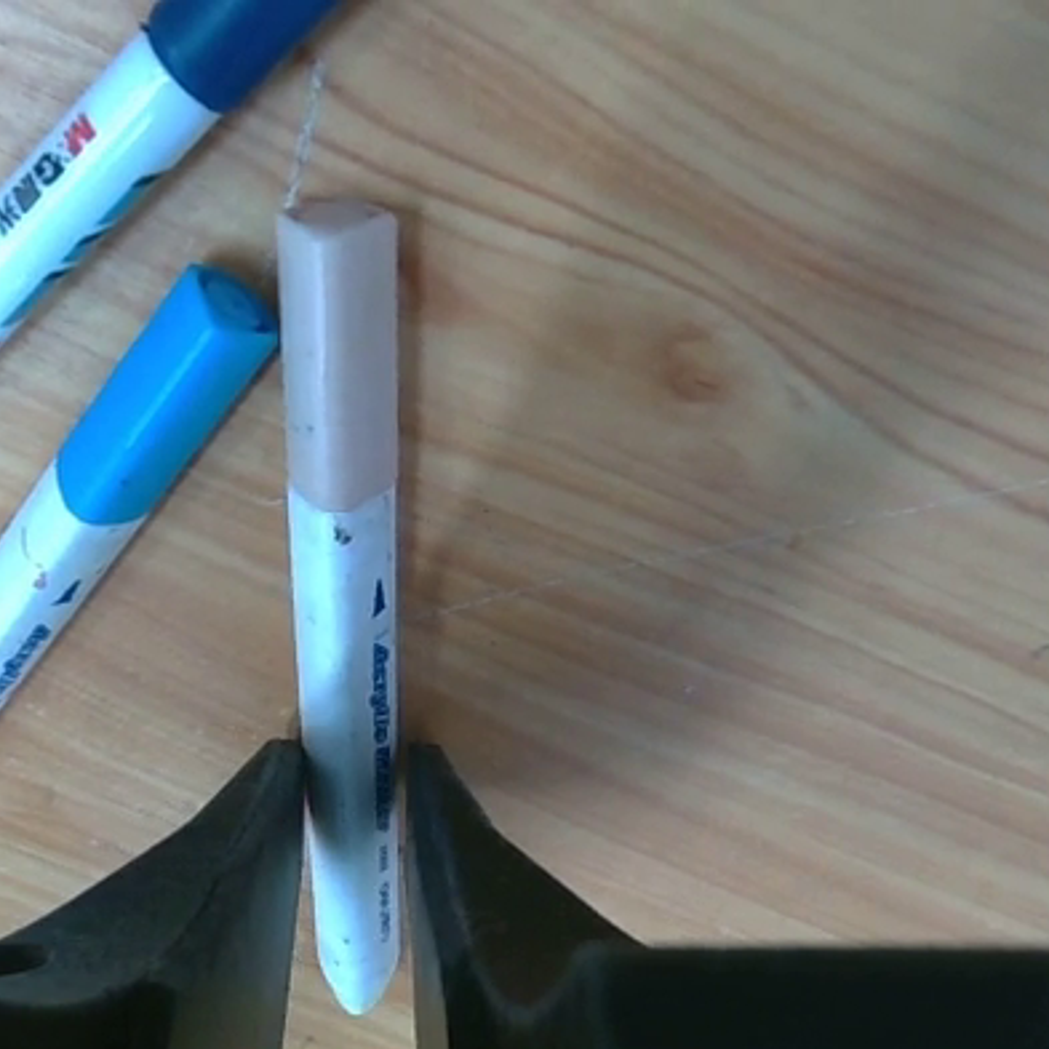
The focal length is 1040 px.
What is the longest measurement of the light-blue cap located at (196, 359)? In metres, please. 0.03
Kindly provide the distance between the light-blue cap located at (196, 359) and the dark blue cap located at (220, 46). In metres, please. 0.03
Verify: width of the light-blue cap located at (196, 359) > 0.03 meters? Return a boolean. false
